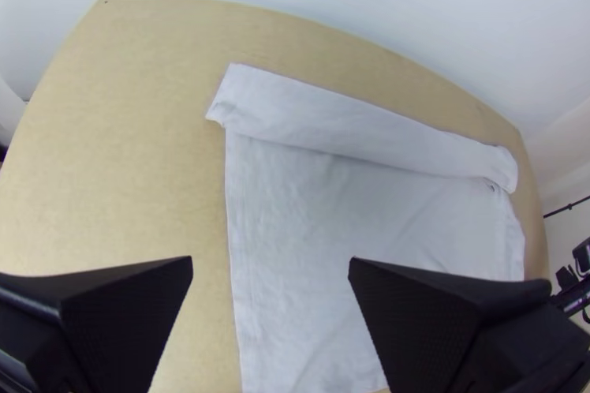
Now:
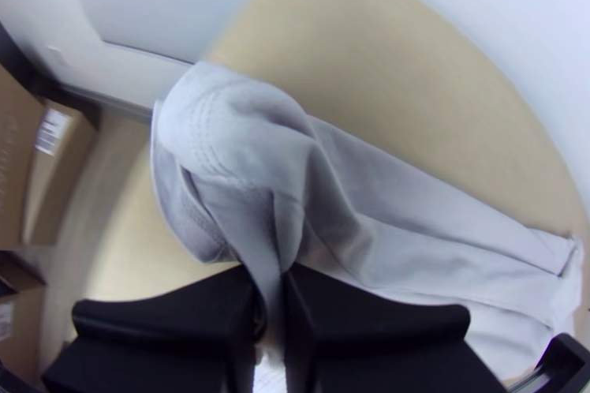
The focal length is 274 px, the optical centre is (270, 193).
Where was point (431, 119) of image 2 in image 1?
[149, 61]
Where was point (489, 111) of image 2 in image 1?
[223, 38]
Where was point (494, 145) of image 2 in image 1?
[224, 56]
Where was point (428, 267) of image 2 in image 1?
[133, 130]
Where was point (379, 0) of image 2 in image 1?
[135, 13]
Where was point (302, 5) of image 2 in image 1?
[84, 39]
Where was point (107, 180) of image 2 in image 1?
hidden
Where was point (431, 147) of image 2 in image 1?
[145, 75]
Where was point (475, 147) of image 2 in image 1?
[193, 63]
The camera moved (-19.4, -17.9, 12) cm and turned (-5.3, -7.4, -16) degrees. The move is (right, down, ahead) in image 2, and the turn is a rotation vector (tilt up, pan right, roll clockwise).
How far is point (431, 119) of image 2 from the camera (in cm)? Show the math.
Same point in image 1: (149, 61)
Lens distortion: too large to triangulate
Estimated depth: about 18.7 cm
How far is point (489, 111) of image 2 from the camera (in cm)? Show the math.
Same point in image 1: (223, 38)
Lens distortion: too large to triangulate
Estimated depth: about 21.7 cm
